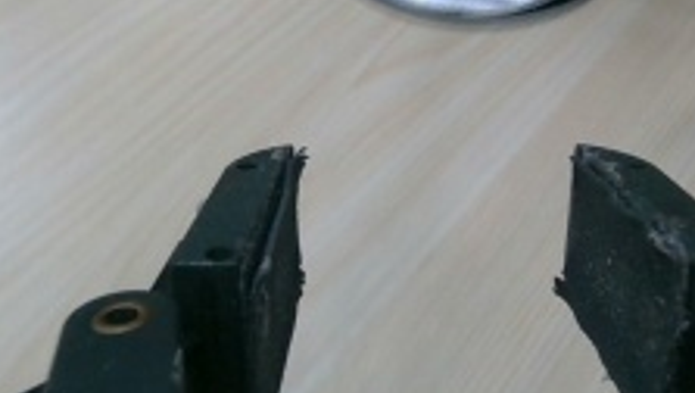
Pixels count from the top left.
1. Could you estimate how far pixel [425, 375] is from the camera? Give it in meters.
0.207 m
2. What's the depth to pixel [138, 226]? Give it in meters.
0.245 m
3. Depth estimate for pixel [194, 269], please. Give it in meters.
0.074 m
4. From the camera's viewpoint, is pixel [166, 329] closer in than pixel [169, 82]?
Yes
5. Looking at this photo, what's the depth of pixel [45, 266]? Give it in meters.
0.238 m
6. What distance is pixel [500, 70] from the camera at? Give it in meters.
0.272 m
